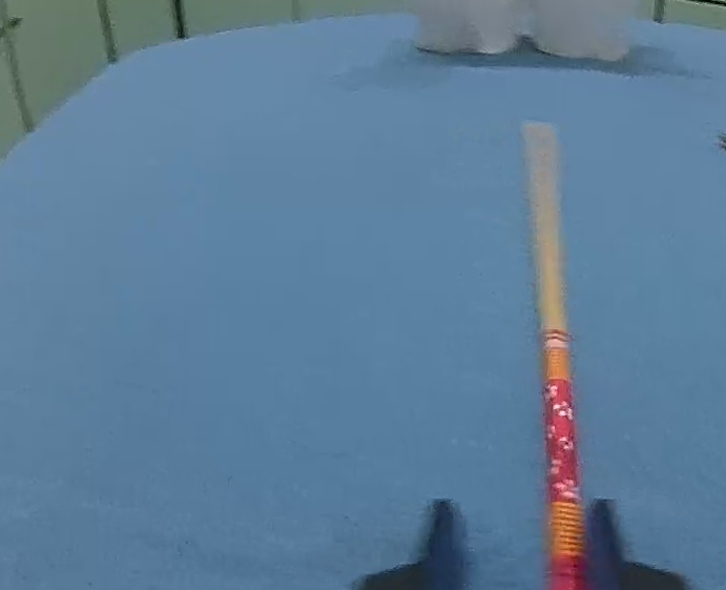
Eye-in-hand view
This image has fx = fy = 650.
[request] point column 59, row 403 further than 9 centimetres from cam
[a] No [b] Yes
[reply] [b] Yes
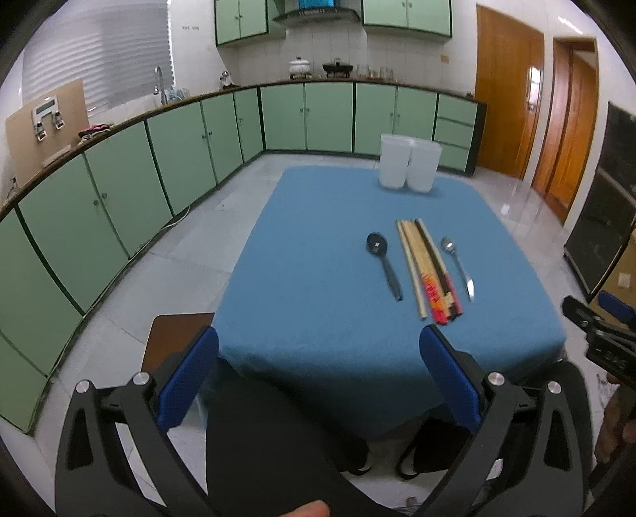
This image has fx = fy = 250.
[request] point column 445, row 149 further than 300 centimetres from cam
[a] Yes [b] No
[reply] [b] No
